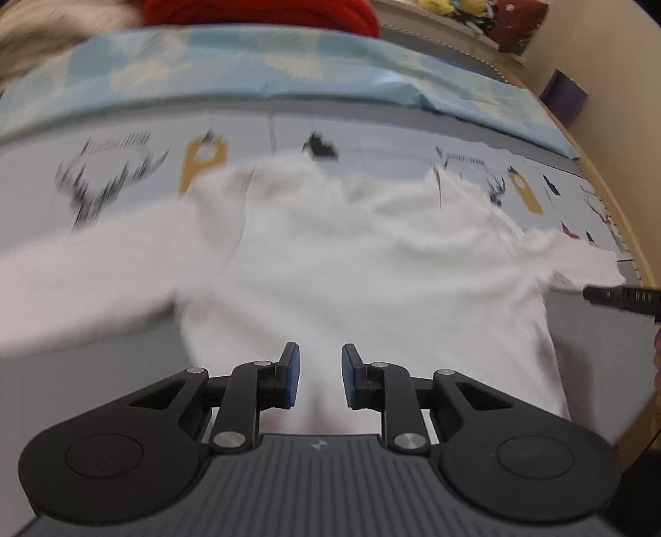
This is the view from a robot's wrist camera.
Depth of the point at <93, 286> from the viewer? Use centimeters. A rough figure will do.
27 centimeters.
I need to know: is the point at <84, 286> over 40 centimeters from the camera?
No.
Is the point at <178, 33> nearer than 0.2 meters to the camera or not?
No.
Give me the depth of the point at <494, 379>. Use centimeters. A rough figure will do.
32 centimeters.
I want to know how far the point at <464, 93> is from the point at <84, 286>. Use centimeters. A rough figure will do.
97 centimeters.
